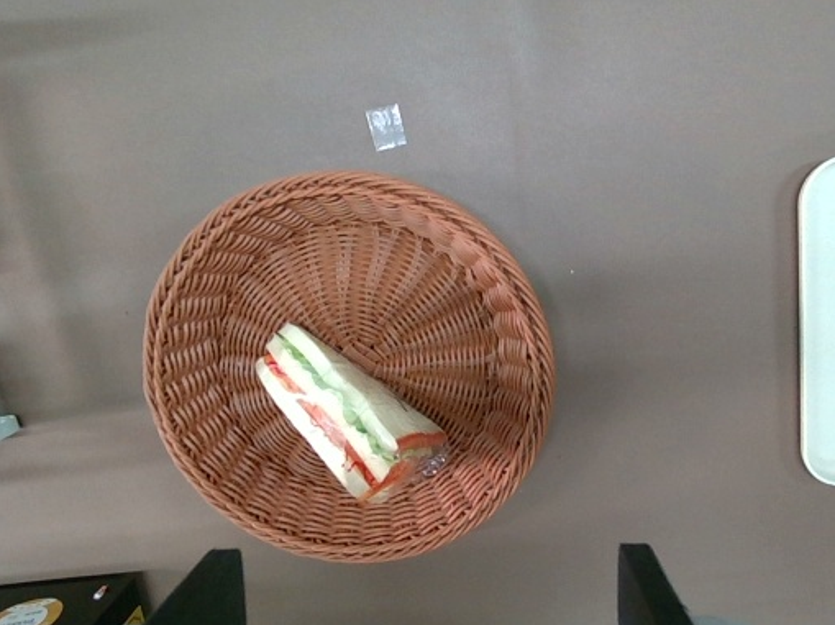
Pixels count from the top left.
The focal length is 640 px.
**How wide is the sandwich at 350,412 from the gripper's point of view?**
6.3 centimetres, roughly.

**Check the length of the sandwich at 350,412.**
Roughly 14.1 centimetres.

